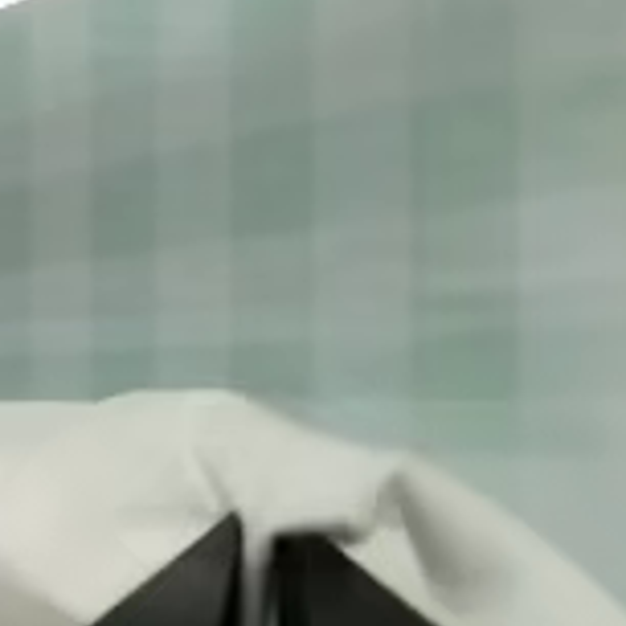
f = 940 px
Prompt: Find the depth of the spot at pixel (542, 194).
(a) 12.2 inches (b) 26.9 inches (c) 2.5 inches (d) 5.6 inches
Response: (a)

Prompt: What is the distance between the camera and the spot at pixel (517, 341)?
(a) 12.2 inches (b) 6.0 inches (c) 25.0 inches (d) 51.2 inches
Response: (a)

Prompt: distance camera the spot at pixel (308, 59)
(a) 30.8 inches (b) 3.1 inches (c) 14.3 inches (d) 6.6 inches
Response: (c)

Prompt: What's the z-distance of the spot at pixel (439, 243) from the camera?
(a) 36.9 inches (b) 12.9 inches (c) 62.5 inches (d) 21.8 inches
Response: (b)

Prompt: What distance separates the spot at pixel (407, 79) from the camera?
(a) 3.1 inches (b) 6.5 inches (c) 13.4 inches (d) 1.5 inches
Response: (c)

